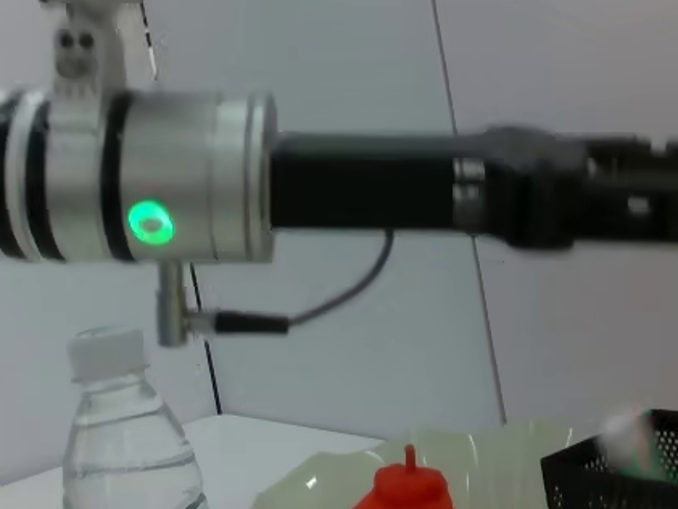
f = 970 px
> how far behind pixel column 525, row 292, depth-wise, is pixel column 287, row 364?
About 24.5 cm.
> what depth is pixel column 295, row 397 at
About 92.3 cm.
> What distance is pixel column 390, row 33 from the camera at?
About 72.7 cm.
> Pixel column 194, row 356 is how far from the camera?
About 102.5 cm.
